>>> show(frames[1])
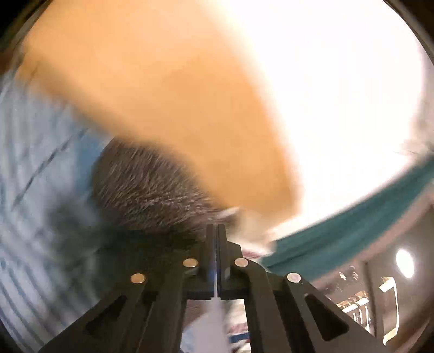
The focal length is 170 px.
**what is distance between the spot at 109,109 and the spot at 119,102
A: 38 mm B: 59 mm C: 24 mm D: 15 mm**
A

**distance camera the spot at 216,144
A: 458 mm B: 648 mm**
A

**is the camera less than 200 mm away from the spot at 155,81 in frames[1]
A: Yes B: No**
B

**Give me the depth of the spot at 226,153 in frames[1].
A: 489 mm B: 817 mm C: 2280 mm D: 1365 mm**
A

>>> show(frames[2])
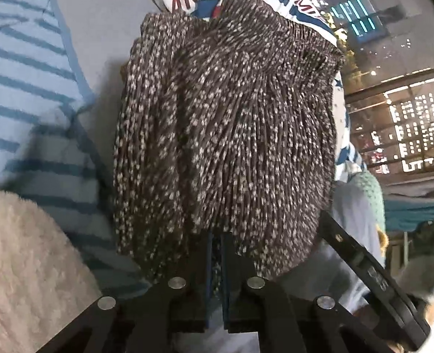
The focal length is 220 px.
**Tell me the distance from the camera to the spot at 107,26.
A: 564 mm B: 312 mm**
B

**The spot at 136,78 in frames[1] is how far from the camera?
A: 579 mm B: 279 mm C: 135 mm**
B

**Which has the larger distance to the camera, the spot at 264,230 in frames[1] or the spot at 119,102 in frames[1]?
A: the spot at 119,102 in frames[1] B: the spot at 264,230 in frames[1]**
B

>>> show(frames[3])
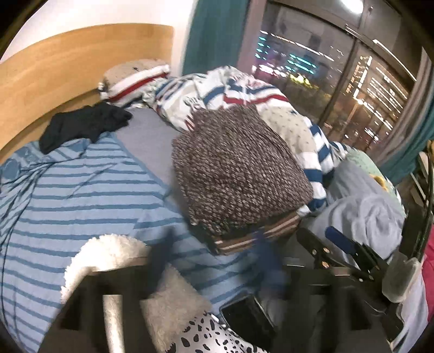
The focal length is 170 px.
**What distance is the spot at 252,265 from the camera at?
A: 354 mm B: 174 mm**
A

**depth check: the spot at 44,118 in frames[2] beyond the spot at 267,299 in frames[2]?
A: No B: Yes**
B

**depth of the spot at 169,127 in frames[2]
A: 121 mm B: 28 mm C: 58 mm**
A

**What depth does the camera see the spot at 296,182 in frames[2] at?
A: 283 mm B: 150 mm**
B

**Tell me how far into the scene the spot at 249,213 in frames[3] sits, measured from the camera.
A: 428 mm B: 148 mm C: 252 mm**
C

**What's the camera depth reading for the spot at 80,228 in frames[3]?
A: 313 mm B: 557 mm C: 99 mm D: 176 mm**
A

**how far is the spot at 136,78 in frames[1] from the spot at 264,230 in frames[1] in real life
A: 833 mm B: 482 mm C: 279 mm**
A

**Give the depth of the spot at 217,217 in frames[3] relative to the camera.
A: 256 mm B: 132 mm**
A

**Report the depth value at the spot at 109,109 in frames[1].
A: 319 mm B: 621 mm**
A

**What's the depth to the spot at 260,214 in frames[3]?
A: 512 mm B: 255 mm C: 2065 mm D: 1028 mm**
B

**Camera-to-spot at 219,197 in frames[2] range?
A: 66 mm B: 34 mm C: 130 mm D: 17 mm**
C

